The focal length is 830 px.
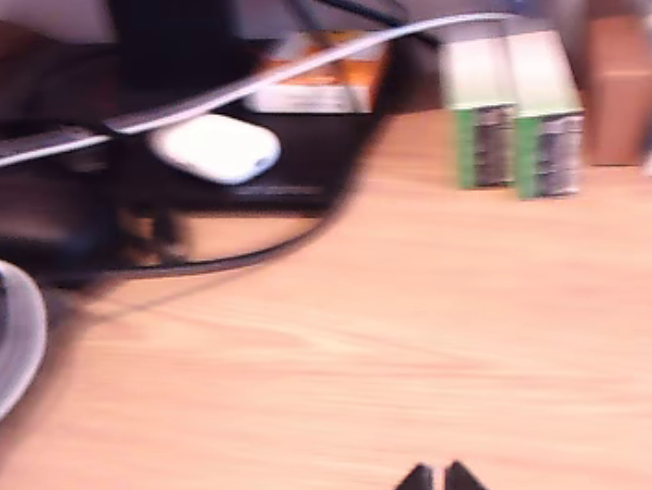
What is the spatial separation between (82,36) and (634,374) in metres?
0.49

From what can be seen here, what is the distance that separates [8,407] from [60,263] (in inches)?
3.44

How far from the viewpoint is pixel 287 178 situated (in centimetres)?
46.3

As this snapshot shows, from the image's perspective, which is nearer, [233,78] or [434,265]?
[434,265]

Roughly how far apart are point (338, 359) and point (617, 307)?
0.446 ft

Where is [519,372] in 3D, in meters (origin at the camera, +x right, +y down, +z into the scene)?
(0.081, 0.053, 0.340)

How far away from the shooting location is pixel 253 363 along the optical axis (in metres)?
0.35

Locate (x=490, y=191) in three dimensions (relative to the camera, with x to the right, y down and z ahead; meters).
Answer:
(0.095, -0.031, 0.482)

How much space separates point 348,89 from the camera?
52.3 centimetres

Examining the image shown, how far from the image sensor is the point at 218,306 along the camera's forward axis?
0.39 meters

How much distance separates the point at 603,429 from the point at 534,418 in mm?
27

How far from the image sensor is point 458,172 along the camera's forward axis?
477 mm

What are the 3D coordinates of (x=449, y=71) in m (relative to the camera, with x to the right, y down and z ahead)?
(0.074, -0.104, 0.504)

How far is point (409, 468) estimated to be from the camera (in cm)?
29.6

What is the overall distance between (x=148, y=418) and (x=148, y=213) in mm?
149

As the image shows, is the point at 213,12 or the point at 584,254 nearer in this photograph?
the point at 584,254

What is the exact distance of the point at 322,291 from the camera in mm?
393

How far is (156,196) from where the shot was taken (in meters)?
0.46

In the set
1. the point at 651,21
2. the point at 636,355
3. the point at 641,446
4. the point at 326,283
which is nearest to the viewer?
the point at 641,446

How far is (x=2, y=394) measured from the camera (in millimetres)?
329

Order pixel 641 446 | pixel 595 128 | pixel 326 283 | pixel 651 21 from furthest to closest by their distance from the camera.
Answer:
pixel 651 21
pixel 595 128
pixel 326 283
pixel 641 446

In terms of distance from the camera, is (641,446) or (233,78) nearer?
(641,446)

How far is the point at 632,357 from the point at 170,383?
0.636 feet
